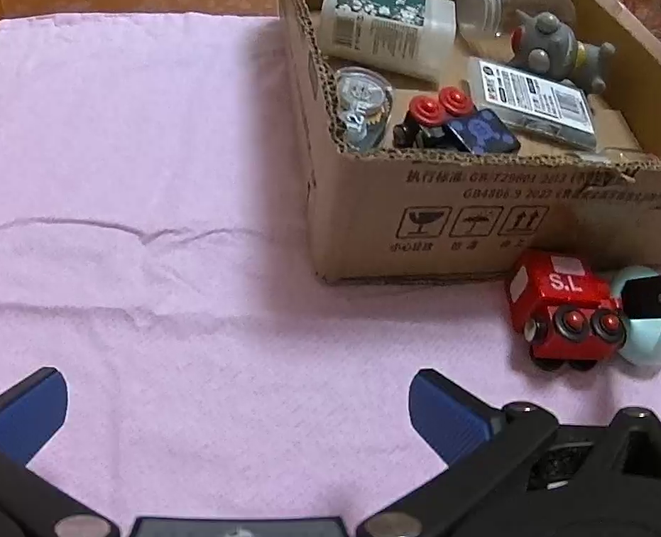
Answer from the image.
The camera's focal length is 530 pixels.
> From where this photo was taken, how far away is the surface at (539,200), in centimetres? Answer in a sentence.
Along the camera's viewing axis, the surface at (539,200) is 21 cm out.
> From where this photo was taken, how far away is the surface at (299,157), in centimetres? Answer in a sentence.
Along the camera's viewing axis, the surface at (299,157) is 28 cm out.
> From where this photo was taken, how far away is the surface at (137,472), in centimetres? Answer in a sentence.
Along the camera's viewing axis, the surface at (137,472) is 17 cm out.
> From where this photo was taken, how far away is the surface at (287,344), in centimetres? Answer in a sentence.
Along the camera's viewing axis, the surface at (287,344) is 21 cm out.
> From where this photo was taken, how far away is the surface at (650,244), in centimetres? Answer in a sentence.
Along the camera's viewing axis, the surface at (650,244) is 25 cm out.
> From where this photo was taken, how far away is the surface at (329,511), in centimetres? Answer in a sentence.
Along the camera's viewing axis, the surface at (329,511) is 18 cm out.
